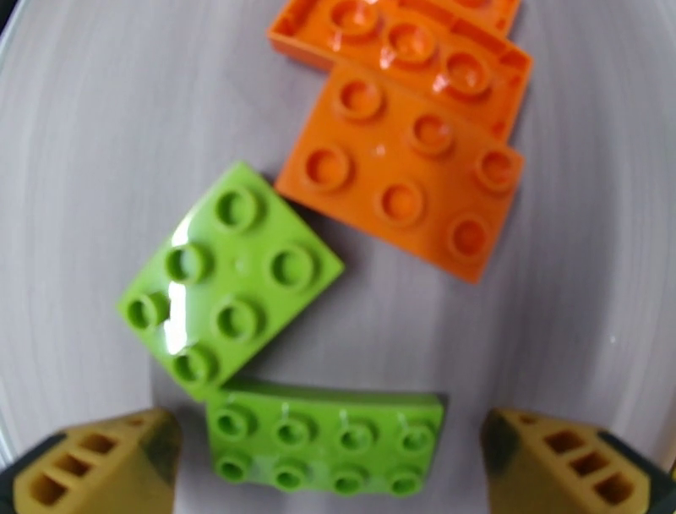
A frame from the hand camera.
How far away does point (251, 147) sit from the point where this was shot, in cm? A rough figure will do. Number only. 9
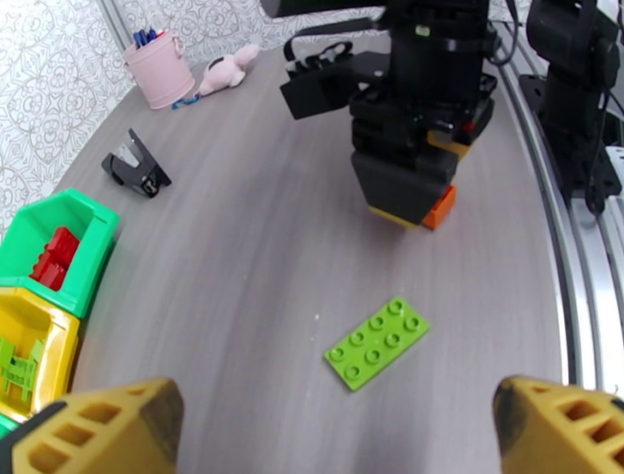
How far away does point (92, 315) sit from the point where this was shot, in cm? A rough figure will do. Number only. 30
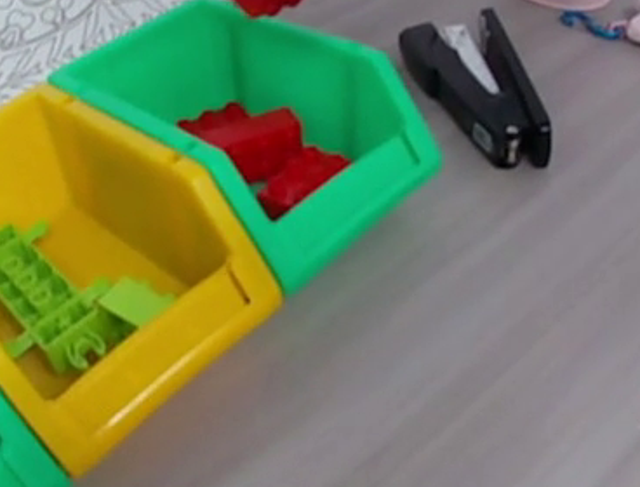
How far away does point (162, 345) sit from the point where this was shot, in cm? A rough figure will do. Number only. 28
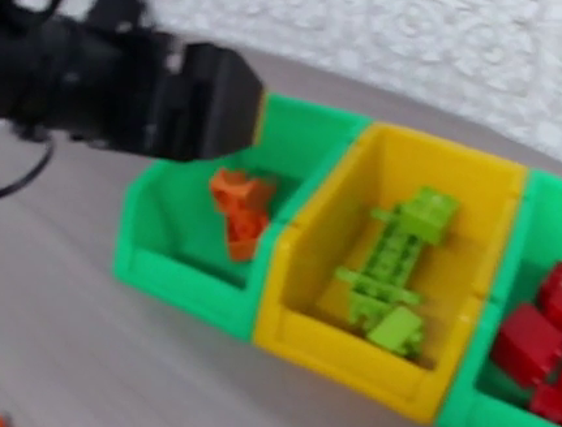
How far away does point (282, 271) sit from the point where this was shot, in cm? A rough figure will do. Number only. 32
